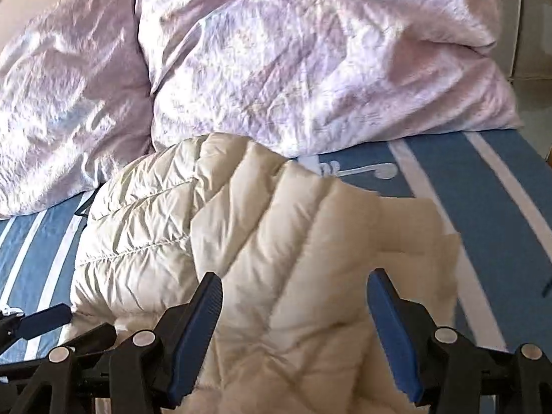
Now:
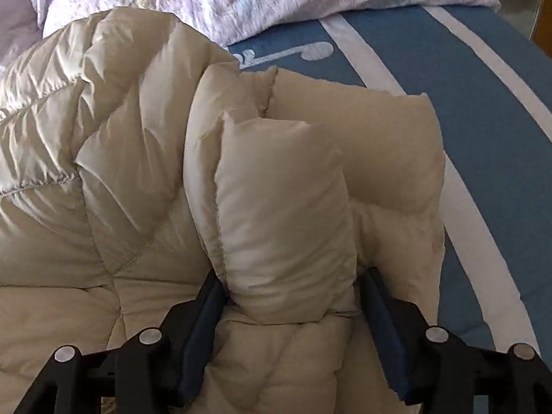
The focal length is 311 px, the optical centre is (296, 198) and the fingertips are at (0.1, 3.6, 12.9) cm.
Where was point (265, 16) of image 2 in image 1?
[350, 138]
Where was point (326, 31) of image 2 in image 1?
[393, 154]
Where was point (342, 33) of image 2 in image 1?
[404, 156]
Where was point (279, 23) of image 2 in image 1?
[360, 143]
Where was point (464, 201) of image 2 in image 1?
[474, 283]
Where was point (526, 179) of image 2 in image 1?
[518, 271]
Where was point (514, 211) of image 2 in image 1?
[506, 292]
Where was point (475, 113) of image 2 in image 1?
[488, 223]
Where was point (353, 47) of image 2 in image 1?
[411, 168]
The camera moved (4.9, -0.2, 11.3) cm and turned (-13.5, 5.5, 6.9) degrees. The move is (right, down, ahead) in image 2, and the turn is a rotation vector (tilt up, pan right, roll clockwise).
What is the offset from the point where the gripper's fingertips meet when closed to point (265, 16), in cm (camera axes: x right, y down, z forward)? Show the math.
Match in image 1: (350, 138)
Lens distortion: too large to triangulate
Depth: about 26.8 cm
Right of the camera: about -3.1 cm
Down from the camera: about -18.0 cm
From the fingertips = (right, down, depth) - fingertips = (-3.1, -18.0, 26.8) - (0.1, 3.6, 12.9) = (-3.2, -21.6, 13.9) cm
Between the fingers? no
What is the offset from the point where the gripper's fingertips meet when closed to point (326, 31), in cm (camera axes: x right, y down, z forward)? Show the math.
Match in image 1: (393, 154)
Lens distortion: too large to triangulate
Depth: about 28.3 cm
Right of the camera: about 3.1 cm
Down from the camera: about -17.1 cm
From the fingertips = (right, down, depth) - fingertips = (3.1, -17.1, 28.3) - (0.1, 3.6, 12.9) = (3.0, -20.7, 15.4) cm
Between the fingers? no
